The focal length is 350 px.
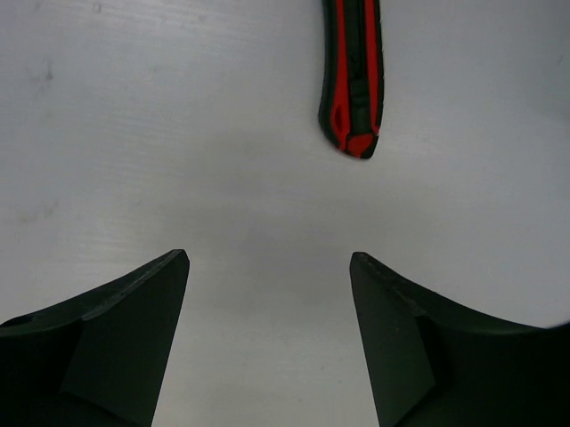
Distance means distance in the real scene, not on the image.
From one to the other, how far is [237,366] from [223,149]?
17.7cm

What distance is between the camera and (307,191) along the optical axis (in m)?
0.244

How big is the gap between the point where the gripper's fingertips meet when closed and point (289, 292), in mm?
126

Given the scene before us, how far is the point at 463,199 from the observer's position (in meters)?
0.267

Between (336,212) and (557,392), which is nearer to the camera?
(557,392)

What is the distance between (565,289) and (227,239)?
1.022 ft

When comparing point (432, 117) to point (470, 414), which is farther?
point (432, 117)

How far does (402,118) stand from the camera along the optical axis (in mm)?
238

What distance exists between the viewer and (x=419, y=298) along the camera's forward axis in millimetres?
91

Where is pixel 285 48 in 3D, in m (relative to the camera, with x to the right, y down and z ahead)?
(0.002, -0.104, 0.211)

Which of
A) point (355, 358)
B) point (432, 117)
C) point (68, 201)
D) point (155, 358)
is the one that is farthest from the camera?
point (355, 358)

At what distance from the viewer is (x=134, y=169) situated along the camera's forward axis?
22.0cm

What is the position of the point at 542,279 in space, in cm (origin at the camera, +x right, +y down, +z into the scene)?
(23.4, 5.5, 30.8)

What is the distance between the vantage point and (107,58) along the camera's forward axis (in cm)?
19.7

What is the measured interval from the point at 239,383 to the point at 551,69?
0.337 meters

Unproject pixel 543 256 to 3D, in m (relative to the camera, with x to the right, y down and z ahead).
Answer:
(0.228, 0.033, 0.300)

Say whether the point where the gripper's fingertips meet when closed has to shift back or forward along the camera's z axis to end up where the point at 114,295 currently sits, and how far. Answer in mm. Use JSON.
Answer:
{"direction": "back", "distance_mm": 57}

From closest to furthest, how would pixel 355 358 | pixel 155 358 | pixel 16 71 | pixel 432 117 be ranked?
pixel 155 358 < pixel 16 71 < pixel 432 117 < pixel 355 358

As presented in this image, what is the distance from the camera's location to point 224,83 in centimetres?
21.2

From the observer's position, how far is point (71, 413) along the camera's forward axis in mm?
73

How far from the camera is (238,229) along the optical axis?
245 millimetres

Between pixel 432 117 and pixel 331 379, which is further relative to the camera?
pixel 331 379

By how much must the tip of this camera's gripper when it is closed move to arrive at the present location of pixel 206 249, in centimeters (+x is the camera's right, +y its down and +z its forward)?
(-4.8, 0.5, 9.6)

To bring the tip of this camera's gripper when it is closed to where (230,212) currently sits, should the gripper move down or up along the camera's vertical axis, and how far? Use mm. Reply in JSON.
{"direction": "up", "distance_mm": 22}

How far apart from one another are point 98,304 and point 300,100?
178 mm

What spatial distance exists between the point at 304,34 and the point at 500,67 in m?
0.140

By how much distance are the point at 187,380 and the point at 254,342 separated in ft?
0.206
